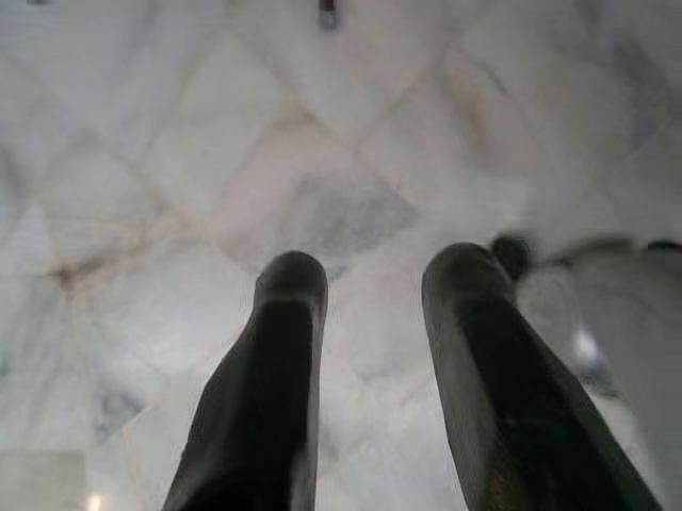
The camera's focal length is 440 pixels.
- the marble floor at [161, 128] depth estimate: 622 millimeters
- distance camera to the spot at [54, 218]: 662 millimeters
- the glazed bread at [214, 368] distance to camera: glazed bread not found
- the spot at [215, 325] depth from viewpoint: 634 millimeters
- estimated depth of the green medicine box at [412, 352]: not in this picture
